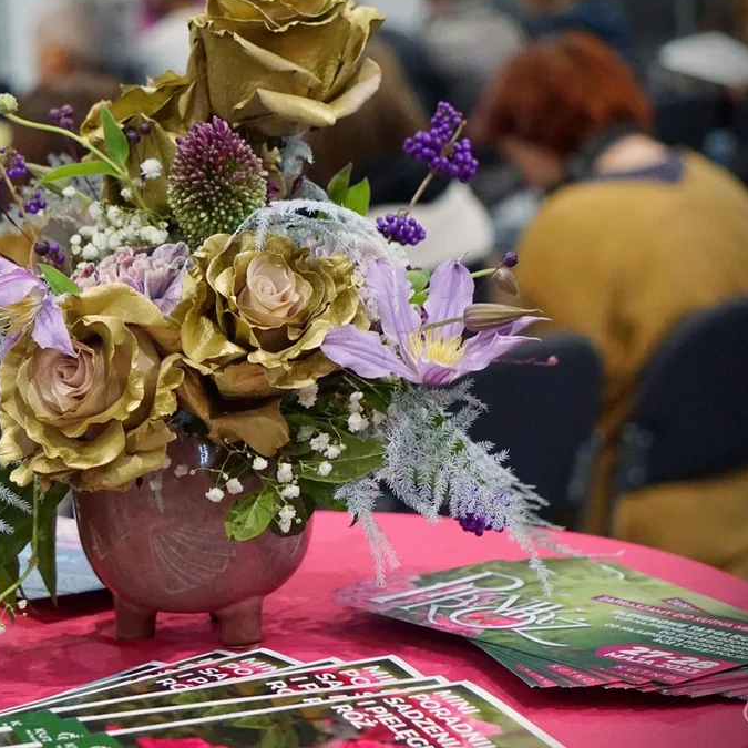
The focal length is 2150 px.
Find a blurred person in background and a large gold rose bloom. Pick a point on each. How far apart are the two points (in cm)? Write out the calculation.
Blurred person in background: pixel (632, 267), depth ≈ 257.2 cm
Large gold rose bloom: pixel (259, 329), depth ≈ 124.4 cm
Offset in the image plane ≈ 49.3 cm
Depth offset = 257.2 - 124.4 = 132.8 cm
Straight-line distance = √(offset in the image plane² + depth offset²) = √(49.3² + 132.8²) = 141.7 cm
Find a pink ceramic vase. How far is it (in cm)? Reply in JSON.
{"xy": [183, 550], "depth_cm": 132.6}
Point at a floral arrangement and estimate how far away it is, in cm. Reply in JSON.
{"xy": [186, 331], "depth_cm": 125.1}
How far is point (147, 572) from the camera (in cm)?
133.7
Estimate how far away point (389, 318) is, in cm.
126.5
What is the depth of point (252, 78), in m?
1.320
